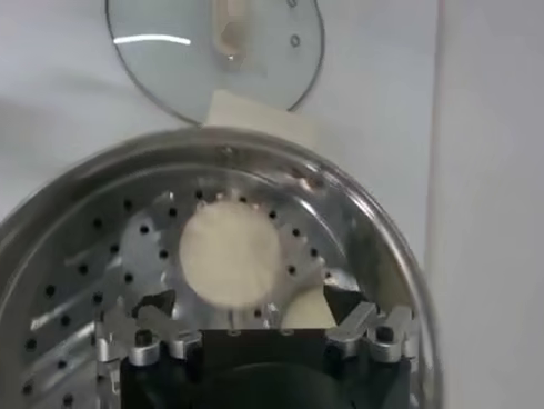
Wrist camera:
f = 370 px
Looking through the camera, the cream-white round bun near [233, 277] is about 27 cm away.
The physical width of the cream-white round bun near [233, 277] comes out to 8 cm.
